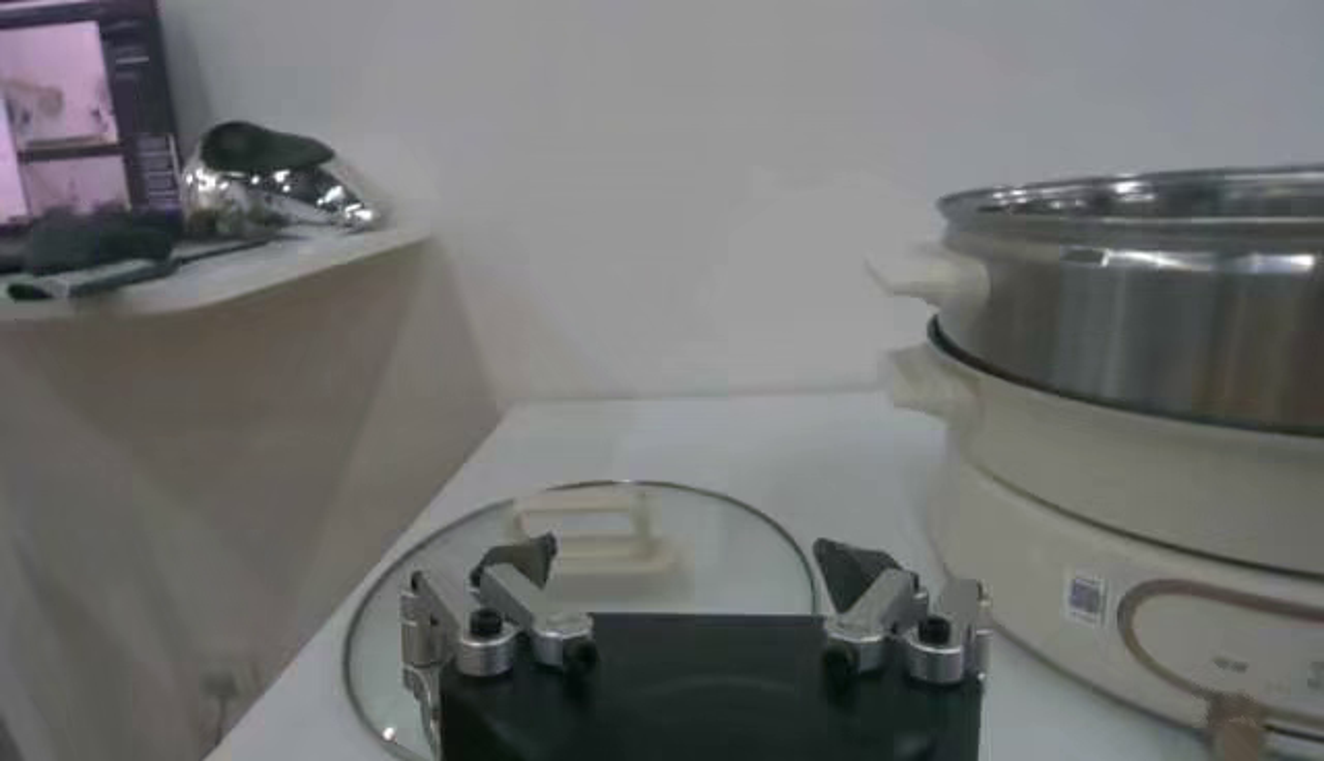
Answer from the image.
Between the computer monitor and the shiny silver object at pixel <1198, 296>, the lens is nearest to the shiny silver object.
